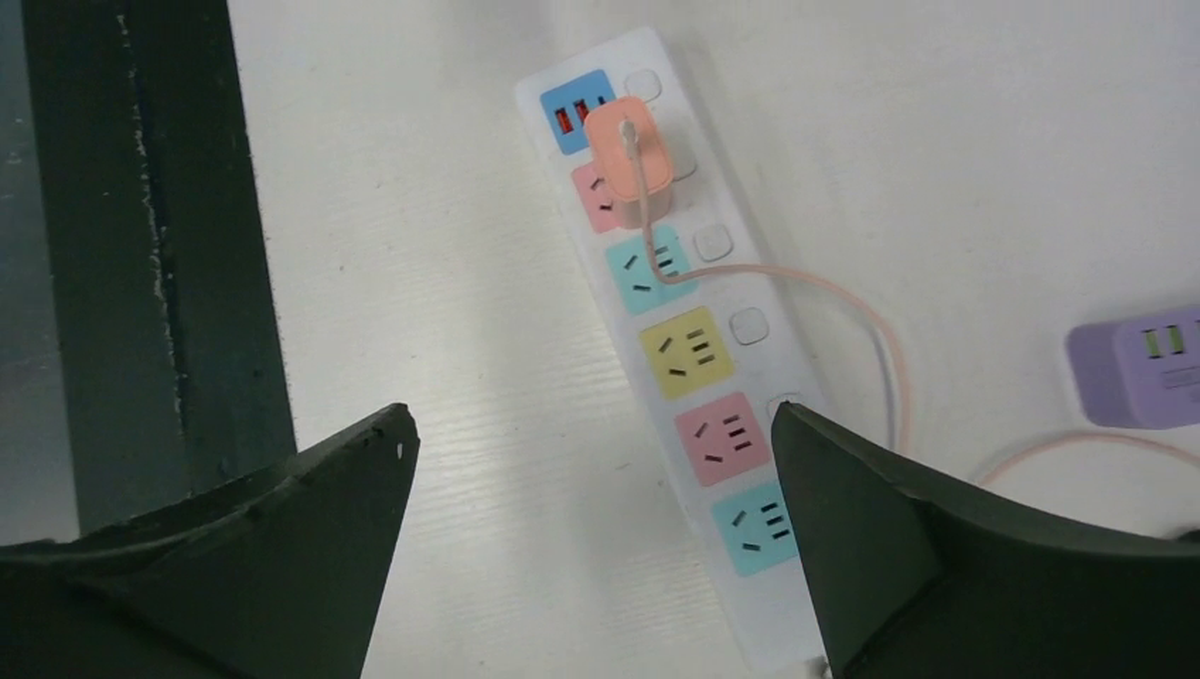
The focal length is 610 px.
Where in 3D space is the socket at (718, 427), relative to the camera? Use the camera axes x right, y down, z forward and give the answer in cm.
[5.2, 4.0, 26.5]
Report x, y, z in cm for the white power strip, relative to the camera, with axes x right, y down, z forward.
[5.0, 0.6, 27.0]
